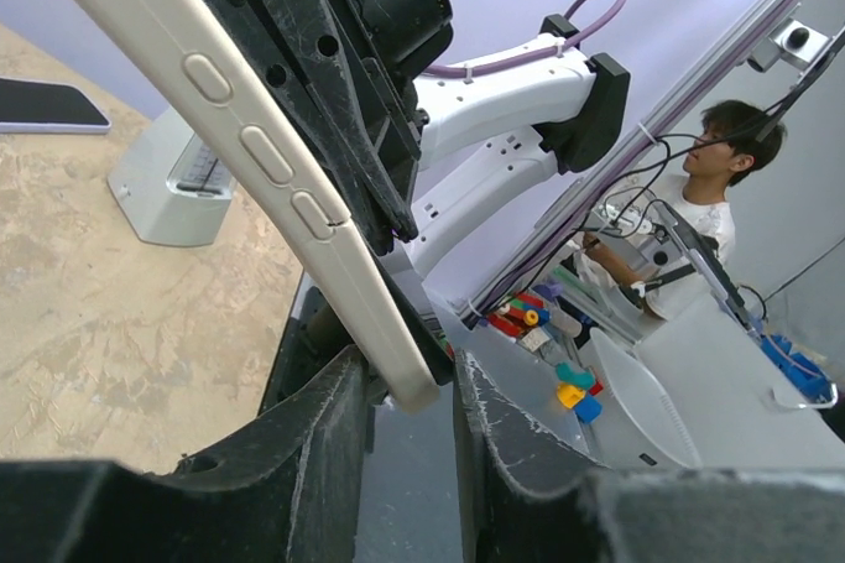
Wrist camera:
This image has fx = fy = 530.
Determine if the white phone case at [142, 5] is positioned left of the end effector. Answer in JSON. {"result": true}
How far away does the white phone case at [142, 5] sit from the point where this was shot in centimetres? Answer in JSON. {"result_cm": 7.8}
